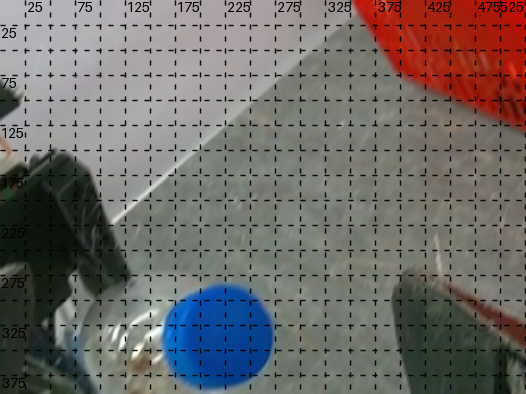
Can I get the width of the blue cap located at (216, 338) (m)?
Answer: 0.033
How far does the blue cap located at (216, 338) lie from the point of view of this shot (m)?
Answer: 0.183
